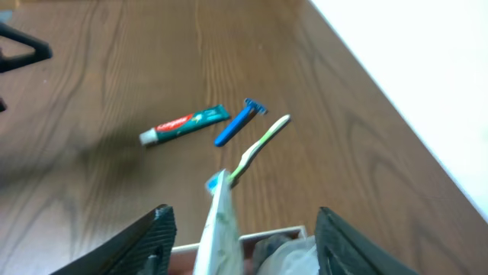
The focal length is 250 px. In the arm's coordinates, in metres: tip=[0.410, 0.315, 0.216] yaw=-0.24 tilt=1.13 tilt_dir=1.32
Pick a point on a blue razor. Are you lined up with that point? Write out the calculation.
Blue razor: at (255, 108)
Going straight down, the gripper lands: below the picture
Gap right in the picture ≈ 0.026 m
Gap up in the picture ≈ 0.285 m
Picture right, in the arm's axes = (cos(yaw), sin(yaw)) = (cos(-0.24), sin(-0.24)) = (0.971, -0.238)
Picture up, in the arm's axes = (-sin(yaw), cos(yaw)) = (0.238, 0.971)
Move = gap right × picture right + gap up × picture up = 0.026 × (0.971, -0.238) + 0.285 × (0.238, 0.971) = (0.093, 0.271) m
New position = tip + move = (0.410, 0.315) + (0.093, 0.271) = (0.503, 0.586) m
Distance to move = √(0.093² + 0.271²) = 0.287 m
Lined up (within 0.02 m)? 0.287 ≥ 0.02, so no
